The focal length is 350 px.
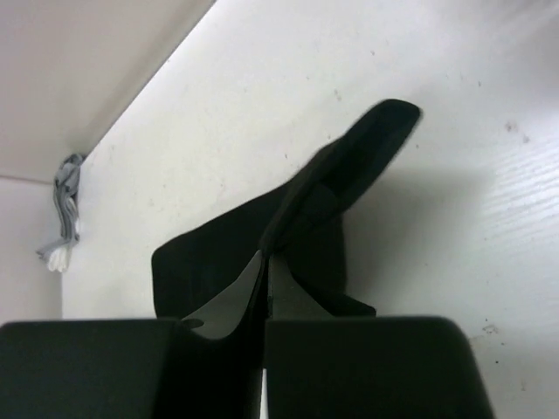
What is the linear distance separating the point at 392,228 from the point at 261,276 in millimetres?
179

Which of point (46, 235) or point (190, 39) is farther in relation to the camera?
point (46, 235)

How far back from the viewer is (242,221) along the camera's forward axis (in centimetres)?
36.6

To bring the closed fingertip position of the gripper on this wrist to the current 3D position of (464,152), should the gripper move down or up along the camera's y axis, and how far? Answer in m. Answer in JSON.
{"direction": "up", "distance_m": 0.061}

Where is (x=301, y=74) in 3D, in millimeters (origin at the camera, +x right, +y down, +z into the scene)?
(21, -138, 342)

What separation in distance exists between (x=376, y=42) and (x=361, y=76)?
0.03 m

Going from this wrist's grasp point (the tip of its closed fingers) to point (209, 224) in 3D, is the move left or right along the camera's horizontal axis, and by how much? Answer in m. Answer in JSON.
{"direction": "left", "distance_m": 0.080}

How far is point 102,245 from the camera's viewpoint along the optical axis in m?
0.63

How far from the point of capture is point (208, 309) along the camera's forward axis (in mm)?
86

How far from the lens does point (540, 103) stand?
8.23 inches

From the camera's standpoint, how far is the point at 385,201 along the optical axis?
0.27m

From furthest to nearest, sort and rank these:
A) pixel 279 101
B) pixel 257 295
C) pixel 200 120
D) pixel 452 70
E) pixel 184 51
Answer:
pixel 184 51, pixel 200 120, pixel 279 101, pixel 452 70, pixel 257 295

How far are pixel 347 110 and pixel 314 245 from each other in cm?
12.3

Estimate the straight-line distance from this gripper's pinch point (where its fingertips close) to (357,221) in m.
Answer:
0.15

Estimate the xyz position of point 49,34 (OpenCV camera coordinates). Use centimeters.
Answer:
(-33.6, -25.9, 49.3)

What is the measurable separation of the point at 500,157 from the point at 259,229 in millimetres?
212

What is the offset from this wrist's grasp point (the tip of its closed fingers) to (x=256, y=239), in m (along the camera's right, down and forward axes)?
(-0.020, 0.008, 0.199)

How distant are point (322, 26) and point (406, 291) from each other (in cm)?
25.6

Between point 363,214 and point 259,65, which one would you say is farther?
point 259,65

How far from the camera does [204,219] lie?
42.6cm

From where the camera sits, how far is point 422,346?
32 mm

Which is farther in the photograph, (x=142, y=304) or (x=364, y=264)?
(x=142, y=304)

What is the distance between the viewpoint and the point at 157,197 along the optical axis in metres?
0.51

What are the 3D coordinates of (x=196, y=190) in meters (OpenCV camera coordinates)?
(-0.108, -0.028, 0.443)

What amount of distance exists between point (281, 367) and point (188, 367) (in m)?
0.01

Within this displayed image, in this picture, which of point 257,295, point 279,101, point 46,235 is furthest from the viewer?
point 46,235

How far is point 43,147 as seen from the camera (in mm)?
747
